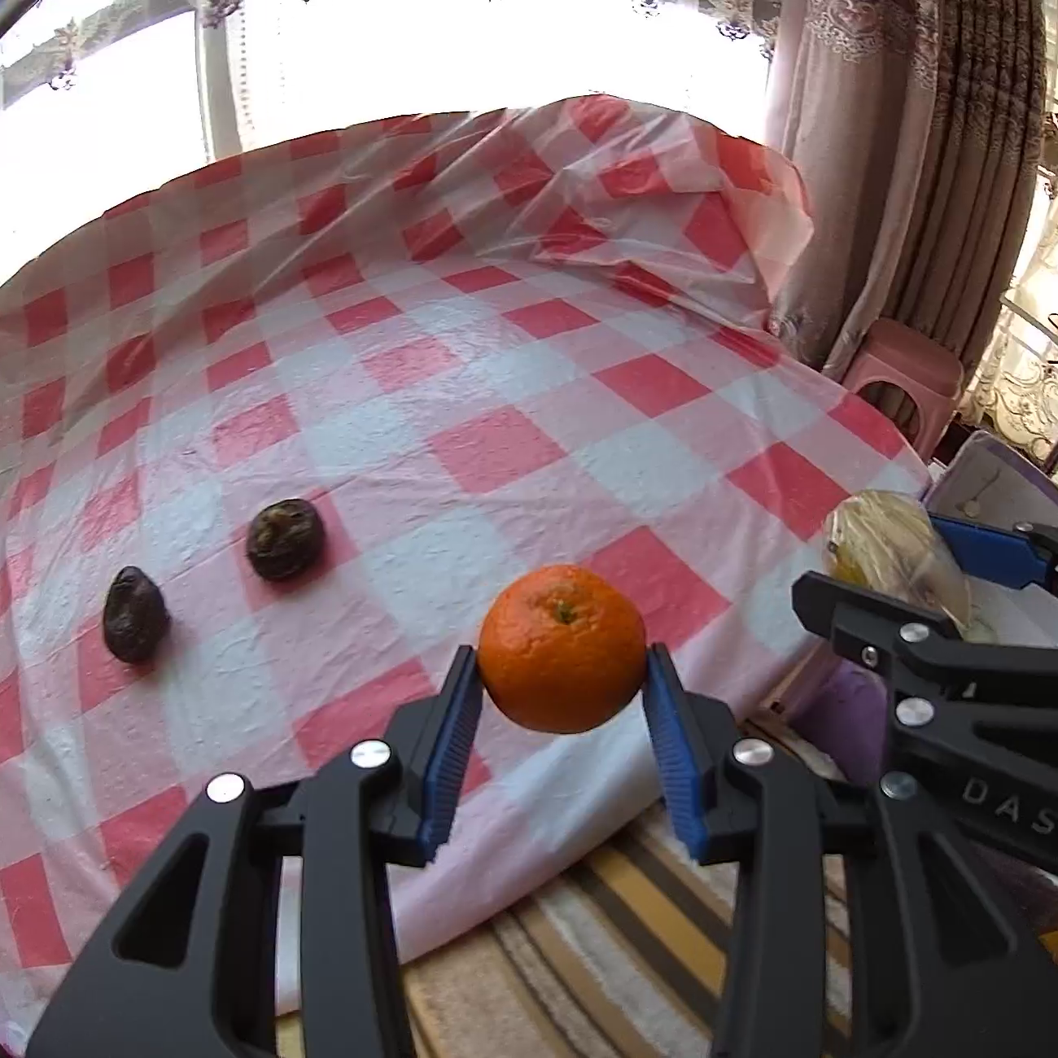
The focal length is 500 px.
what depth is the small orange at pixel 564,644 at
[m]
0.102 metres.

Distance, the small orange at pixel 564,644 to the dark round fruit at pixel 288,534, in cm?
14.4 centimetres.

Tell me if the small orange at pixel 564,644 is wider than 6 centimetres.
No.

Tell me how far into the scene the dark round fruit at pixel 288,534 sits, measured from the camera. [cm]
18.7 centimetres.

